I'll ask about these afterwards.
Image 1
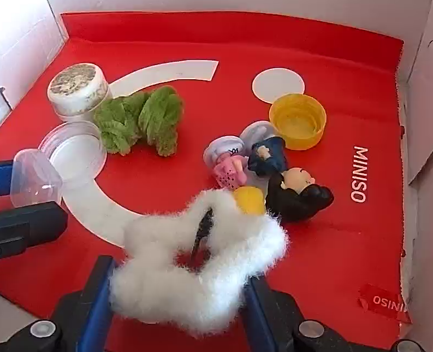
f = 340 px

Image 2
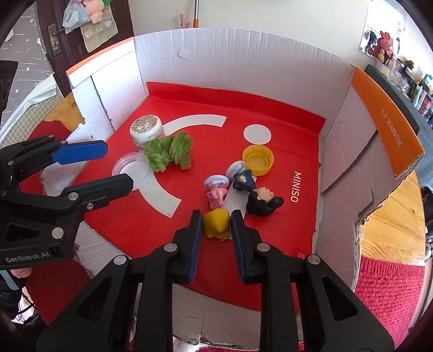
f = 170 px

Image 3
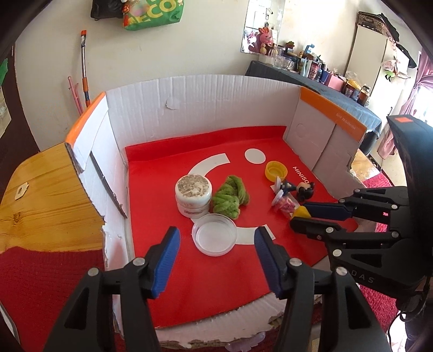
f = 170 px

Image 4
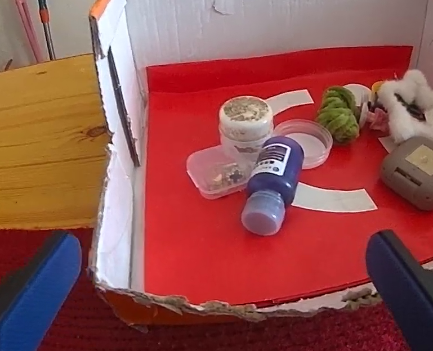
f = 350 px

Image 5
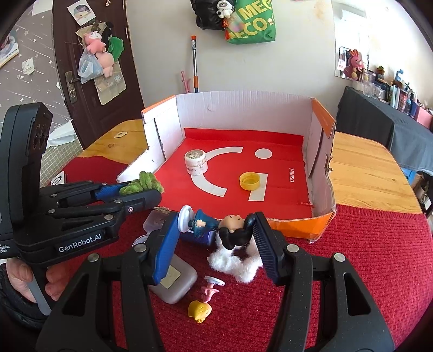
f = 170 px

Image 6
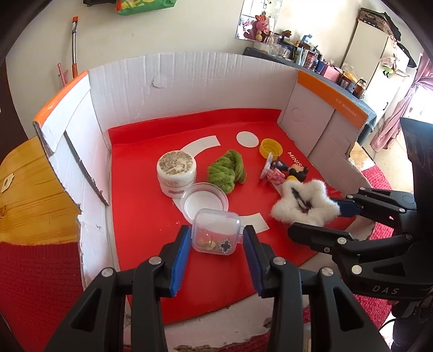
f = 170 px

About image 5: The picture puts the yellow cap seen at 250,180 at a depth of 24.8 cm.
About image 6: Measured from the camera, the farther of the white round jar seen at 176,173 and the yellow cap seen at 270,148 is the yellow cap.
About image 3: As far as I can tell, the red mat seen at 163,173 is 19.9 cm from the camera.
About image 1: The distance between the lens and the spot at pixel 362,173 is 15.9 cm.
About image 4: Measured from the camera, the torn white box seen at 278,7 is 24.3 cm away.
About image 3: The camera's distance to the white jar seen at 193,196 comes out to 14.5 cm.
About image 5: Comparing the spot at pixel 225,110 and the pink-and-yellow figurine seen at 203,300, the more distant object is the spot at pixel 225,110.
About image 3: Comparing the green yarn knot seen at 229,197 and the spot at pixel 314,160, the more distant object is the spot at pixel 314,160.
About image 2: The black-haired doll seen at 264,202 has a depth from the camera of 11.6 cm.
